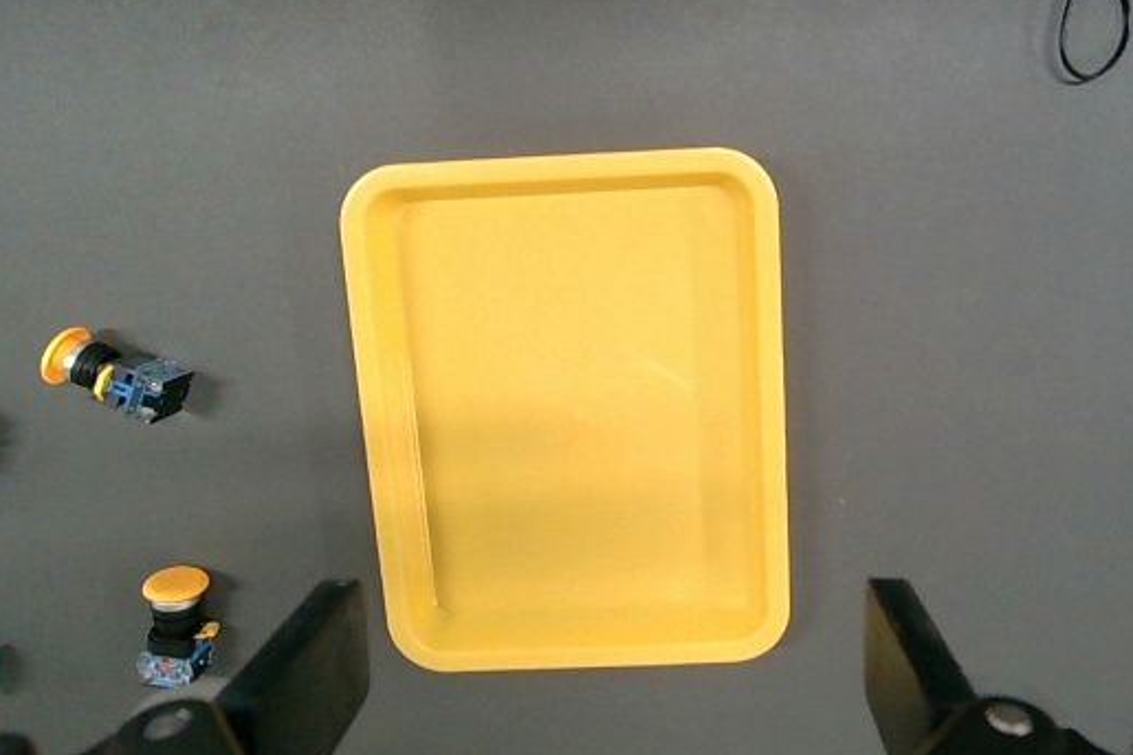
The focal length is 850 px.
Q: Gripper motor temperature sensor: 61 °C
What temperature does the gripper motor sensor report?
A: 61 °C
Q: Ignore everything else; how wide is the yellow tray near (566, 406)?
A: About 26.5 centimeters.
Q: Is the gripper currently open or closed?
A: The gripper is open.
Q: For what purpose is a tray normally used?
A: Holding or carrying items.
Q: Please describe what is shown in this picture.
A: An empty yellow tray lies on a grey surface, with two orange-topped push-button-like components to its left, a black cable loop at the upper right, and dark gripper fingers at the lower edge.
